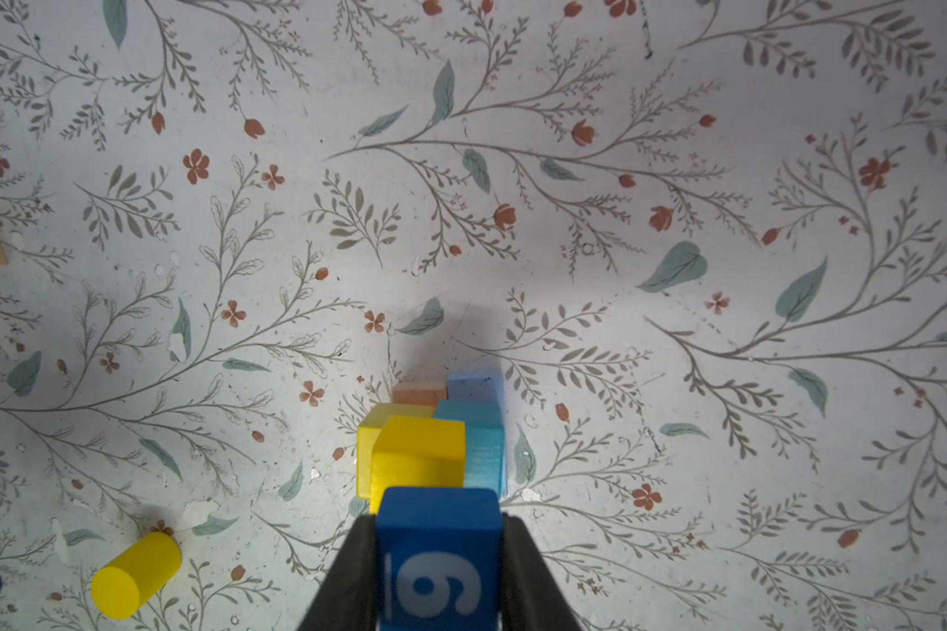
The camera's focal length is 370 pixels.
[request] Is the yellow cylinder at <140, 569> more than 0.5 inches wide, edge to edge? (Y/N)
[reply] Y
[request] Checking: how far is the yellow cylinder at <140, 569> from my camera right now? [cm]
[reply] Maybe 21.1 centimeters.
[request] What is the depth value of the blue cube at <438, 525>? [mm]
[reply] Around 84 millimeters.
